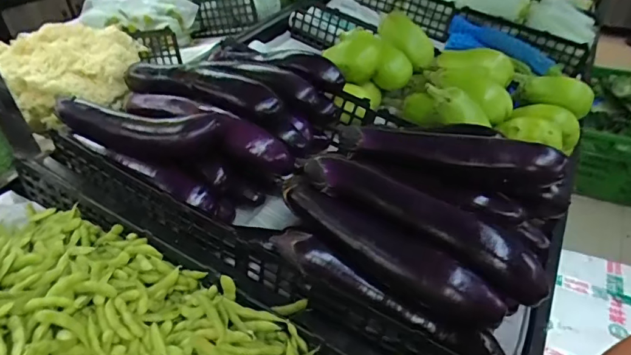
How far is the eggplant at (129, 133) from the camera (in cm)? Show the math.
Edges: (57, 115), (221, 133)
True size ≈ 25.0 cm
Apparent size = √((221 − 57)² + (133 − 115)²) = 165 px
Focal length ≈ 430 px
Distance = focal length × true size / apparent size = 430 × 25.0 / 165 = 65.2 cm
